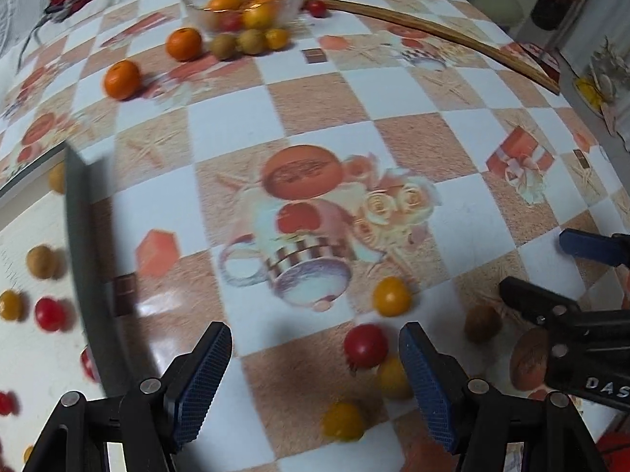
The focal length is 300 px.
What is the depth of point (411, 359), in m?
0.10
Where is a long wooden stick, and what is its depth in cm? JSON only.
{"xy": [439, 30], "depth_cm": 25.9}
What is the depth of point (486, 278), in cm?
17.1
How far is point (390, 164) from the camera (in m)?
0.20
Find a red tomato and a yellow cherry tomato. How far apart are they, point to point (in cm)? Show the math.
Red tomato: pixel (366, 346), depth ~ 13.7 cm
Yellow cherry tomato: pixel (390, 294), depth ~ 14.7 cm
Difference in the image plane ~ 2.8 cm
Depth difference = 14.7 - 13.7 = 1.0 cm
Straight-line distance = sqrt(difference in the image plane**2 + depth difference**2) = sqrt(2.8**2 + 1.0**2) = 3.0 cm
